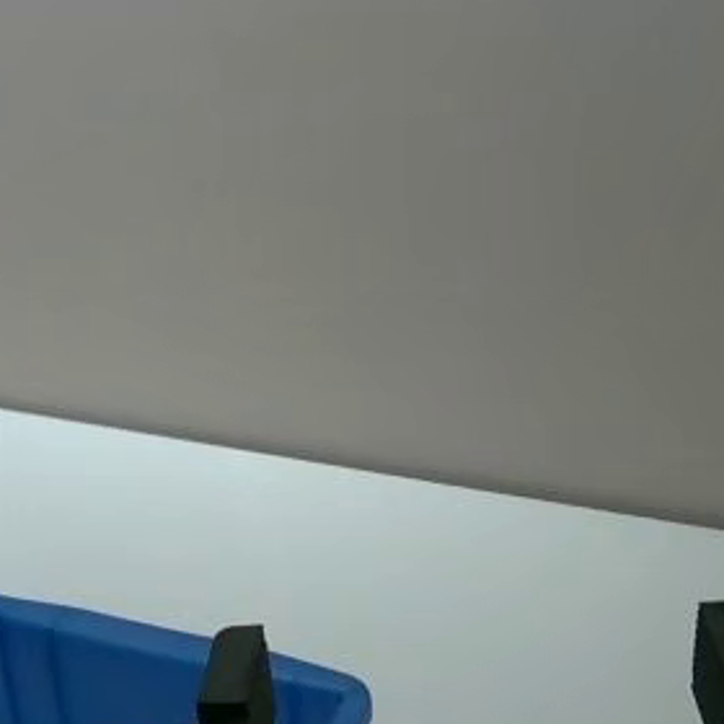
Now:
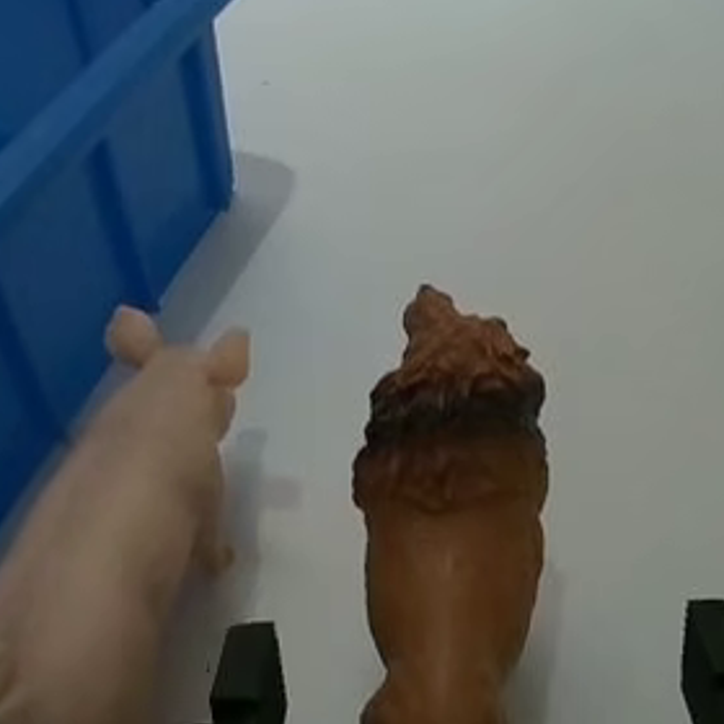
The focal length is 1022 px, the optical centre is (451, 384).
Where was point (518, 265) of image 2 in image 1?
out of view
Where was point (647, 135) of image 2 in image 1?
out of view
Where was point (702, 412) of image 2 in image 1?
out of view
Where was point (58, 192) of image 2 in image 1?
out of view
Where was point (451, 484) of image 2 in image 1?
out of view
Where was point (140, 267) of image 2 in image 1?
out of view
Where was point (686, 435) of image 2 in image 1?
out of view
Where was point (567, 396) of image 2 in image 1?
out of view
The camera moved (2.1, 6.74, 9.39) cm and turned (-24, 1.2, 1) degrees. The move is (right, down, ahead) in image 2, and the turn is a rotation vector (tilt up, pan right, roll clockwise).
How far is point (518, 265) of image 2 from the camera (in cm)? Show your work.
Same point in image 1: out of view, so can't triangulate
Depth ~ 29.5 cm
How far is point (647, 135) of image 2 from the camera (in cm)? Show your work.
Same point in image 1: out of view, so can't triangulate
Depth ~ 34.4 cm
